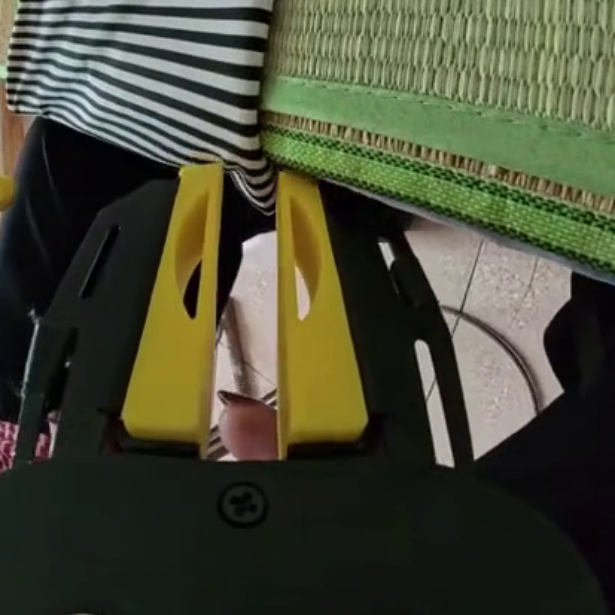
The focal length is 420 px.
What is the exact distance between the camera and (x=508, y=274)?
57.7 cm

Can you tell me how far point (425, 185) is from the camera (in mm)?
90

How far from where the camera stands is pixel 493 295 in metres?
0.60

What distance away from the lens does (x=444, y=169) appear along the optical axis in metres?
0.09

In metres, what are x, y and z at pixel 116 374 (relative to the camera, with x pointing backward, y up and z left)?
(-0.069, -0.013, 0.032)

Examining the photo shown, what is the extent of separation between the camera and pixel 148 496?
0.170 ft

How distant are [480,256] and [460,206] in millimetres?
547

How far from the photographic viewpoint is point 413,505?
0.06 m

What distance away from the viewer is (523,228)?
0.269 feet

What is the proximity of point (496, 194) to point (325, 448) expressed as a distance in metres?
0.06

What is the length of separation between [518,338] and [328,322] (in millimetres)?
622

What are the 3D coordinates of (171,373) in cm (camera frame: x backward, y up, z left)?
(-7.1, -1.2, 2.3)

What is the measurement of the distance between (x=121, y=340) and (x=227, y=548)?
0.04 m

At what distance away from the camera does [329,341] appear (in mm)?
79

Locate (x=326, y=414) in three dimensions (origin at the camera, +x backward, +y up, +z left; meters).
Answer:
(-0.071, -0.018, -0.003)

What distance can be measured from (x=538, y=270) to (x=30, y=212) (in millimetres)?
616

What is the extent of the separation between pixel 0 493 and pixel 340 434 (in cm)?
5.2

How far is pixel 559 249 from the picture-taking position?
7.9 cm
